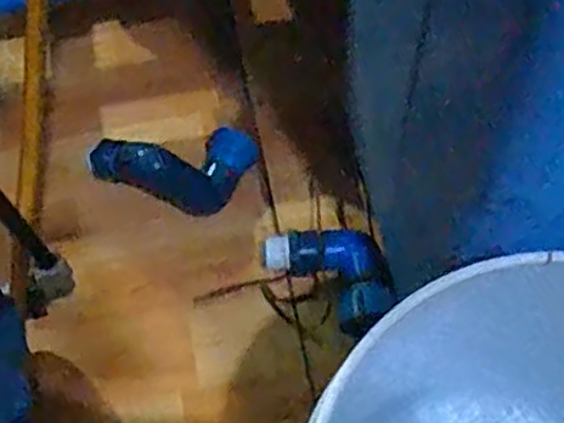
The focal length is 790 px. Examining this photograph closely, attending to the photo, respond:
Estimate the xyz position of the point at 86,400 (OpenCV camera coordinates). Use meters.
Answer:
(-0.174, 0.169, 0.707)

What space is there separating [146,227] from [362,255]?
222 mm

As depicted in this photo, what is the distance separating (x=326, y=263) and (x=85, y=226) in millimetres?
250

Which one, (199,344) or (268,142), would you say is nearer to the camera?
(199,344)

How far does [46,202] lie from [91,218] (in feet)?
0.155

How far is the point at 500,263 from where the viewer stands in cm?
43.8

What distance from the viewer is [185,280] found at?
30.92 inches

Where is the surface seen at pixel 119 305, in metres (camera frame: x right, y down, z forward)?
(-0.161, 0.093, 0.785)

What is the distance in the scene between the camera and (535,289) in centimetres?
43.9

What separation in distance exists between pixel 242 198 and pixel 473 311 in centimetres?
39.7

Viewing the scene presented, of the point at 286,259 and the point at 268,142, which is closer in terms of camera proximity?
the point at 286,259

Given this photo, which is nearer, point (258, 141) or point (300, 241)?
point (300, 241)

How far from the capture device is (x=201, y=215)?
805 mm

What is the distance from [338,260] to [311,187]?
0.091 meters

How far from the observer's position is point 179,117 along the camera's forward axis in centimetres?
85.8

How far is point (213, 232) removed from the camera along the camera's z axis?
0.797 meters

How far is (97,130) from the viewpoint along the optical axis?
855 millimetres

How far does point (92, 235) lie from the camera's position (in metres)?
0.806

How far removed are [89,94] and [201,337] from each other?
11.99 inches

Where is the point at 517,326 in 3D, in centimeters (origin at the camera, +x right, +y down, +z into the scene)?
(13.2, 6.5, 44.0)

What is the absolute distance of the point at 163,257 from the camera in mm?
795
